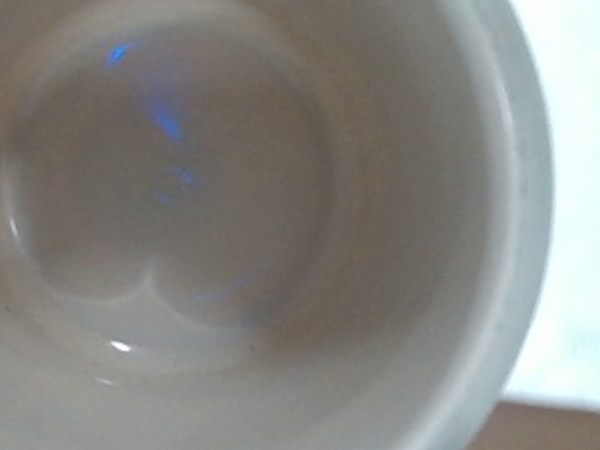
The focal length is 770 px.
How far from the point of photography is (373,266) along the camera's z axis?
14.9cm

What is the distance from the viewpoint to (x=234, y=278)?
15.9 centimetres

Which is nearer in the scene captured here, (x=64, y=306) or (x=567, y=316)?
(x=64, y=306)

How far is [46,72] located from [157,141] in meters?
0.026

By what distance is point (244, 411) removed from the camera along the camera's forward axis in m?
0.134

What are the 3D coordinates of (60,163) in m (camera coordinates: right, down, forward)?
(-0.049, -0.013, 0.153)

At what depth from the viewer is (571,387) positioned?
0.271 m

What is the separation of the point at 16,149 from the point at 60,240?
0.021 m

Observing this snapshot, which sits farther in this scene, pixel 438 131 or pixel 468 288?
pixel 438 131

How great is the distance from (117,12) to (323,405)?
8.4 centimetres

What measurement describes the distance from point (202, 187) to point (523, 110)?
0.063 metres

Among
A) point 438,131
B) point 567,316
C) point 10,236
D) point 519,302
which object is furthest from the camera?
point 567,316

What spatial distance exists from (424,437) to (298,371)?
5.1 cm

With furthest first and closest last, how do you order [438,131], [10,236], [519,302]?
[10,236]
[438,131]
[519,302]

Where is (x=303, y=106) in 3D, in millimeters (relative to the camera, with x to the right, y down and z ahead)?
(0, -24, 156)

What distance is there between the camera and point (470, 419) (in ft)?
0.322

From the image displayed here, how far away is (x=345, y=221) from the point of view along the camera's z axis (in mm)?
158

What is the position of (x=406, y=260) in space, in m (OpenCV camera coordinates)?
(0.018, 0.006, 0.133)

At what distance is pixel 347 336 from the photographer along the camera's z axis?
0.142 m

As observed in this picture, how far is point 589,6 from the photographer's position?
0.270m

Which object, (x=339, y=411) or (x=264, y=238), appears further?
(x=264, y=238)

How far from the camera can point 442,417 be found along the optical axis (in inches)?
3.80

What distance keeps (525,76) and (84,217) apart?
9.8 centimetres
